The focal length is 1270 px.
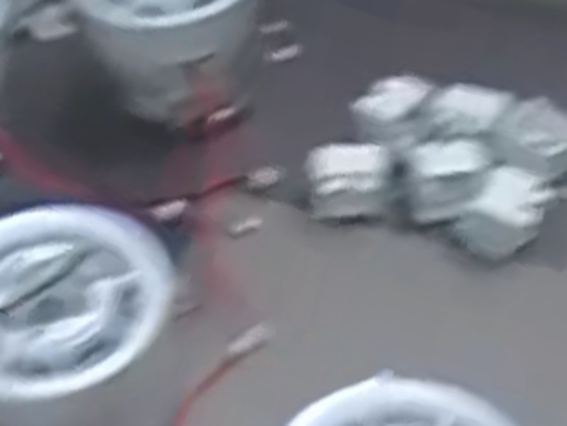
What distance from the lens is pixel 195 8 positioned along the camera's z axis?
39.0 centimetres

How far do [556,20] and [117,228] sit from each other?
0.667 feet

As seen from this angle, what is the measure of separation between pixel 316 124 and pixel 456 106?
0.096 metres

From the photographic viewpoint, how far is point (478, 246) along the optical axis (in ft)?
1.251

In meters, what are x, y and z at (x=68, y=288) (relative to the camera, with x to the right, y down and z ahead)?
(-0.053, 0.019, 0.312)

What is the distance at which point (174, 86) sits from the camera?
1.345ft

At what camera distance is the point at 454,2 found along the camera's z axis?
18.25 inches

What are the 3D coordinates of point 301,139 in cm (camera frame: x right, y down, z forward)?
(0.7, -2.8, 48.9)

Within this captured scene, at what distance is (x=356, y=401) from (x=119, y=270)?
7.0 centimetres

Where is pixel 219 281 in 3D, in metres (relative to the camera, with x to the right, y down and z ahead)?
(-0.019, 0.020, 0.370)

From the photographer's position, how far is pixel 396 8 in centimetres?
46.4

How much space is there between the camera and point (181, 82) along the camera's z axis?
408mm

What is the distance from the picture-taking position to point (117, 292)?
313 millimetres

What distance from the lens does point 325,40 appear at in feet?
1.523

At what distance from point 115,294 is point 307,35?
0.181 meters

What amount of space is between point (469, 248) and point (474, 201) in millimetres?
15

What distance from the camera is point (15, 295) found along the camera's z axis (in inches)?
12.25

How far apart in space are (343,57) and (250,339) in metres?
0.144
